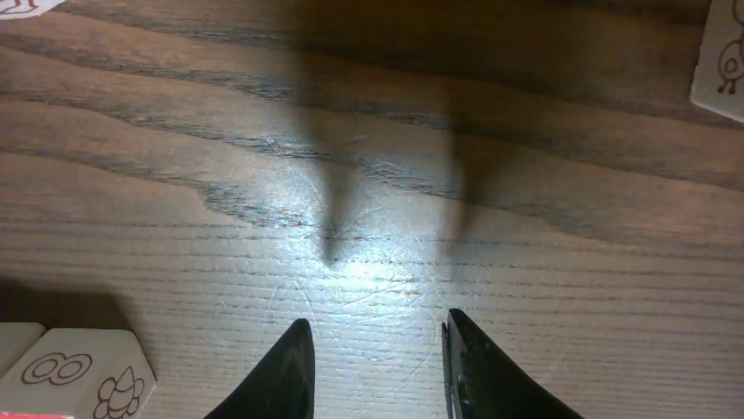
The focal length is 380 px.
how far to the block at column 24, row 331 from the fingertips 12.0 centimetres
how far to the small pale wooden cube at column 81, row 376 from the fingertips 9.4 centimetres
